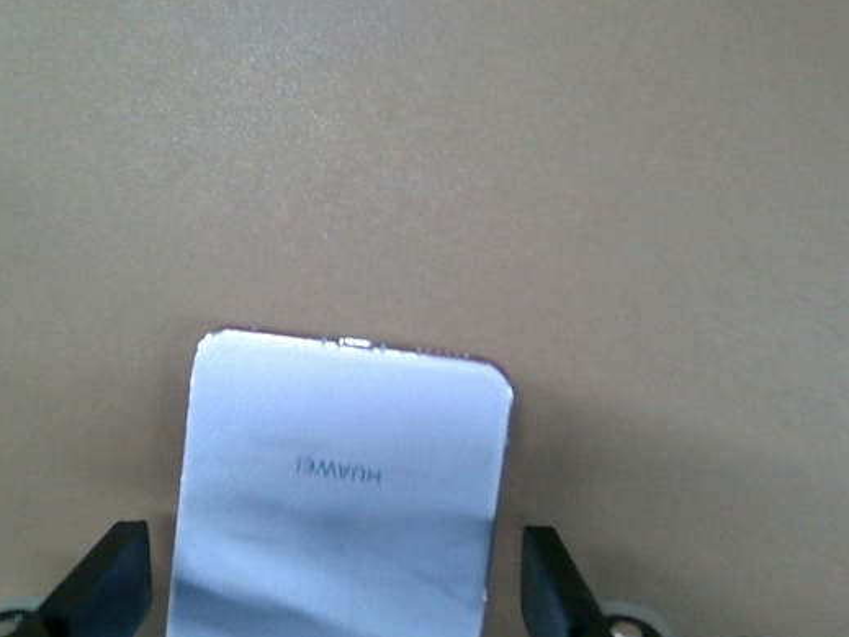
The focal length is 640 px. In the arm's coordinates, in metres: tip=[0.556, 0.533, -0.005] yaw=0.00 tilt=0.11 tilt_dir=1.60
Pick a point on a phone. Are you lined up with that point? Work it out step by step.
Phone: pixel (339, 505)
Spot straight below the gripper: (342, 541)
Offset right in the image: about 0.000 m
Offset up in the image: about 0.016 m
Image right, in the arm's axes = (cos(yaw), sin(yaw)) = (cos(0.00), sin(0.00)) = (1.000, 0.000)
Image up, in the arm's axes = (-sin(yaw), cos(yaw)) = (0.000, 1.000)
Move = offset right * image right + offset up * image up = 0.000 * (1.000, 0.000) + 0.016 * (0.000, 1.000) = (0.000, 0.016) m
Target = tip + move = (0.556, 0.533) + (0.000, 0.016) = (0.556, 0.549) m
Distance to move = sqrt(0.000^2 + 0.016^2) = 0.016 m
Lined up (within 0.02 m)? 0.016 < 0.02, so yes
